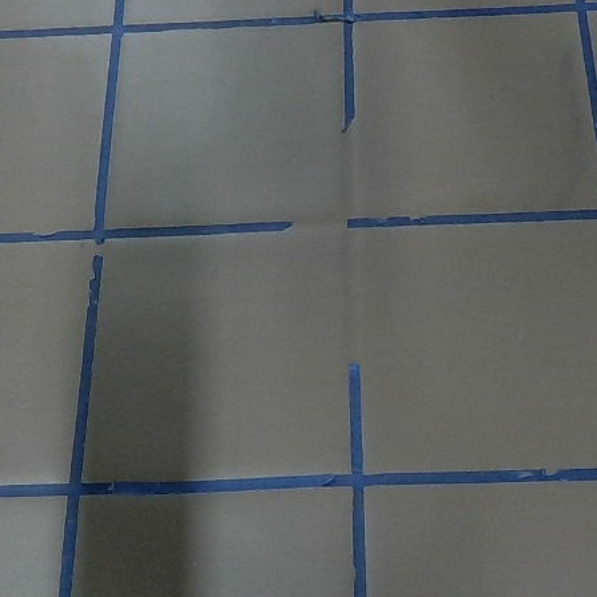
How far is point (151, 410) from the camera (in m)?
0.824
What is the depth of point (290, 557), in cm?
76.3
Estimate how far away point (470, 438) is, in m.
0.794
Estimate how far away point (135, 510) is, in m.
0.783
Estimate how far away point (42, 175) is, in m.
0.927
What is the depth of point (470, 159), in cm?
90.4
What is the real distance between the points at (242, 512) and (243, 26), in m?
0.499
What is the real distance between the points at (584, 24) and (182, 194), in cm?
44.5
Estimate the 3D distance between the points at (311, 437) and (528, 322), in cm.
21.8
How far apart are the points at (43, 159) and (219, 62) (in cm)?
20.5
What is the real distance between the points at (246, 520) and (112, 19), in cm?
54.3
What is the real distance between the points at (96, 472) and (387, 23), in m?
0.530
